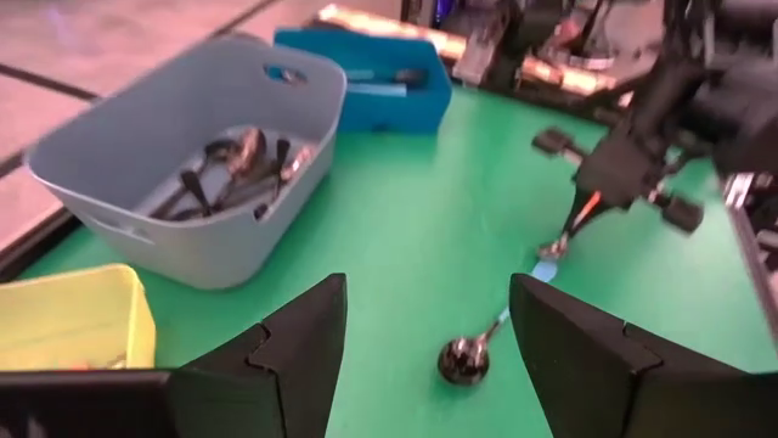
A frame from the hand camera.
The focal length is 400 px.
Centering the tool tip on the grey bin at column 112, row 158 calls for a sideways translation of twenty-eight centimetres to the left.
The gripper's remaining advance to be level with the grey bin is twenty-seven centimetres.
